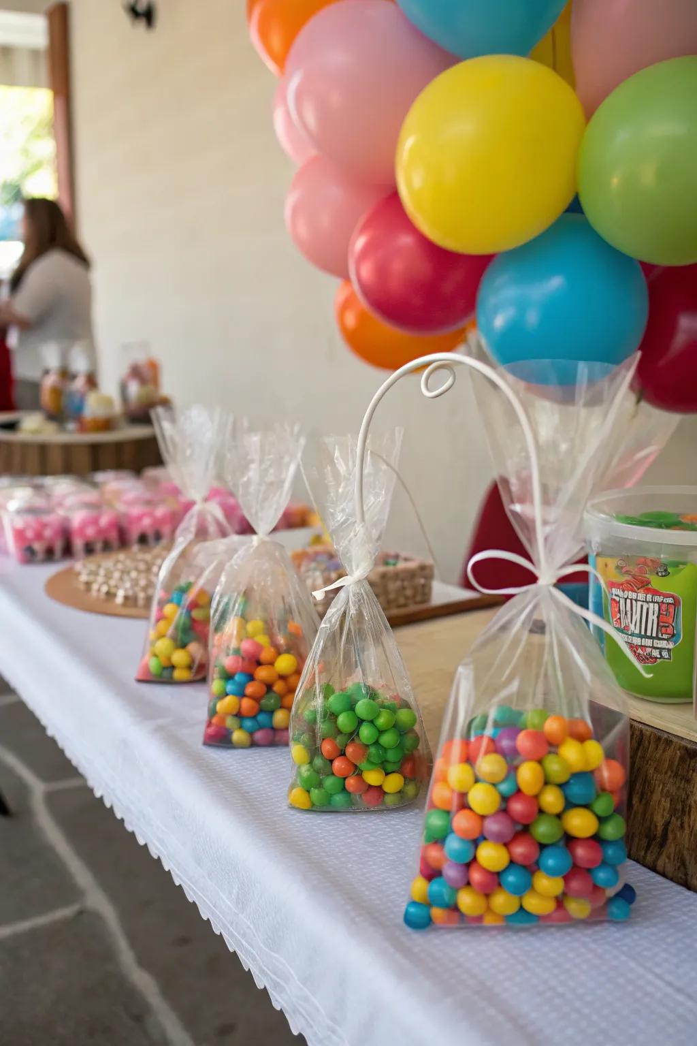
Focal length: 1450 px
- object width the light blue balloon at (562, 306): 0.23 metres
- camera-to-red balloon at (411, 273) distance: 2.15 metres
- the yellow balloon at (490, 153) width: 0.24 metres
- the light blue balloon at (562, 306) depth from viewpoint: 1.97 metres
